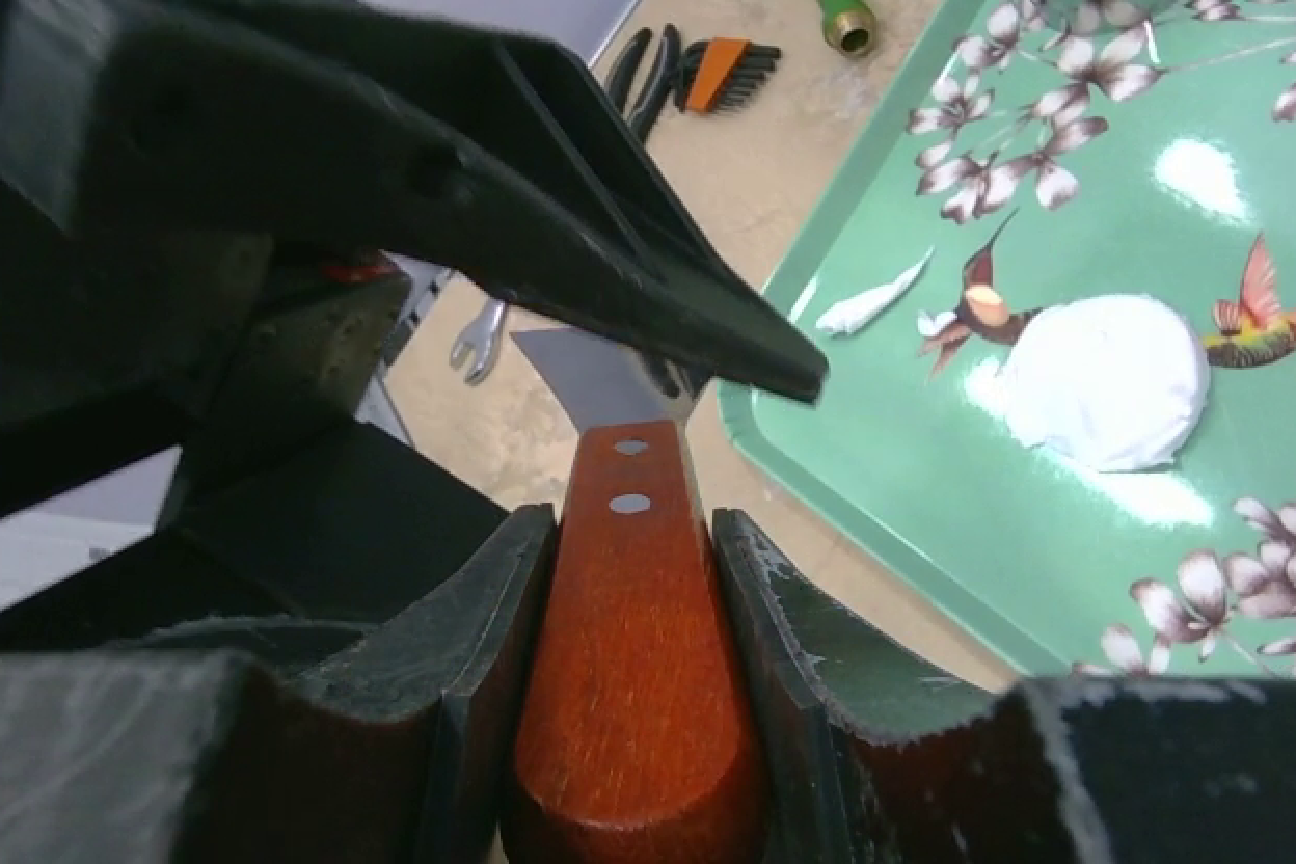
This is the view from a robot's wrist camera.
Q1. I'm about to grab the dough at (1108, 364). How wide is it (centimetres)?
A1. About 7.5 cm.

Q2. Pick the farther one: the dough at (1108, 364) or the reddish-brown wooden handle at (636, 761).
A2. The dough.

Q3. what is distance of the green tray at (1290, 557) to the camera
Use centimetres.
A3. About 29.5 cm.

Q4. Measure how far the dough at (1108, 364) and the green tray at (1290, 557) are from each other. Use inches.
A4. About 3.5 in.

